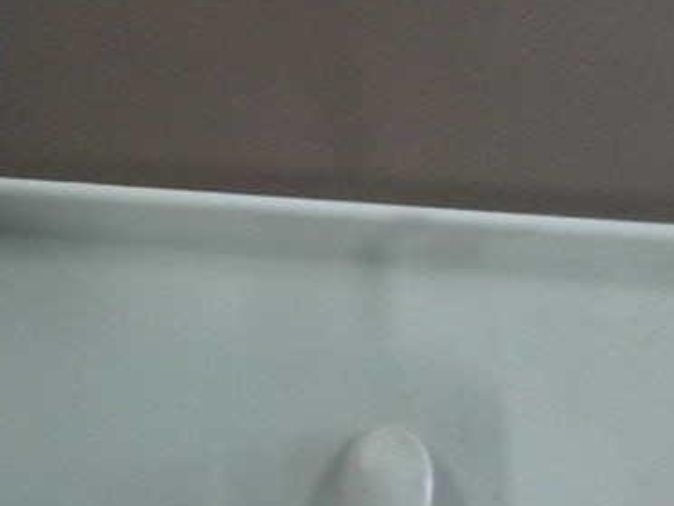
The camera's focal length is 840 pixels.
| point (265, 434) distance to camera (centimetres) | 16.9 |
| point (640, 407) camera distance (centimetres) | 17.3 |
| camera range to point (211, 378) (centimetres) | 16.8 |
